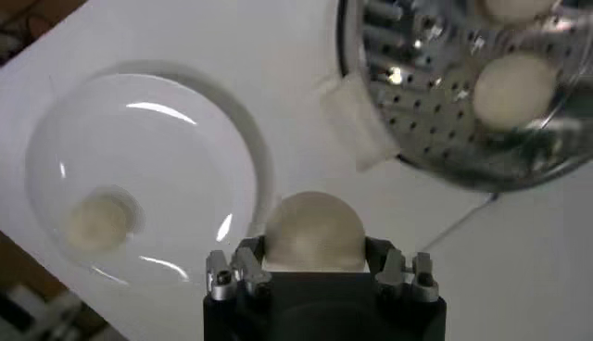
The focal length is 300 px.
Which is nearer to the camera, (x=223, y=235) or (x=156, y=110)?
(x=156, y=110)

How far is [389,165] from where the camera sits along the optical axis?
500 millimetres

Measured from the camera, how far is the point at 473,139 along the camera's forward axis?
348mm

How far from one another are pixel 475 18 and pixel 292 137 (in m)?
0.271

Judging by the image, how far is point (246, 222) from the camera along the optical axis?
475 mm

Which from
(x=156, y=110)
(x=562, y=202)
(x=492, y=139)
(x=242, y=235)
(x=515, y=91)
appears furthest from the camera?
(x=562, y=202)

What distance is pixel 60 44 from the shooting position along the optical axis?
398 millimetres

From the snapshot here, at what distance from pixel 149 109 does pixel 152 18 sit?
4.79 inches

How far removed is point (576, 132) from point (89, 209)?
60.9 cm

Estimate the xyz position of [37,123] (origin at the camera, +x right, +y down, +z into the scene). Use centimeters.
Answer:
(-35.8, -6.6, 41.0)

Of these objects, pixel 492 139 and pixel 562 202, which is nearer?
pixel 492 139

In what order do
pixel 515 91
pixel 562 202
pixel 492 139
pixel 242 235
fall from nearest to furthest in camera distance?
pixel 515 91 → pixel 492 139 → pixel 242 235 → pixel 562 202

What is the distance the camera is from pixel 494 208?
537mm

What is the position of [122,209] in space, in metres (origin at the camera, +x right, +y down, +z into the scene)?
(-0.270, 0.058, 0.460)

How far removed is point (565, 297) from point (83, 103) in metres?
0.920

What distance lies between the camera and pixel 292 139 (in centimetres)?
46.9

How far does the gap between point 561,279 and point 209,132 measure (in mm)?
716

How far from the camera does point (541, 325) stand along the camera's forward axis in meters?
0.621

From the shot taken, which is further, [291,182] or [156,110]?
[291,182]

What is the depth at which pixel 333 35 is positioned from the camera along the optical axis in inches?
17.23

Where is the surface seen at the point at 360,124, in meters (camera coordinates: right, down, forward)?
(0.054, -0.042, 0.271)

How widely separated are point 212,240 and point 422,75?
1.253ft

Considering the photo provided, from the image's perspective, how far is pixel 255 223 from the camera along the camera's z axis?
19.46 inches
